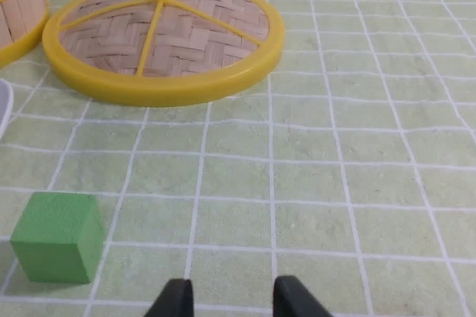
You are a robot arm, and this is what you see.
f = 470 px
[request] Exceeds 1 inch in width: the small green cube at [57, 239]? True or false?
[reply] True.
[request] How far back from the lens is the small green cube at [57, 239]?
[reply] 23.6 centimeters.
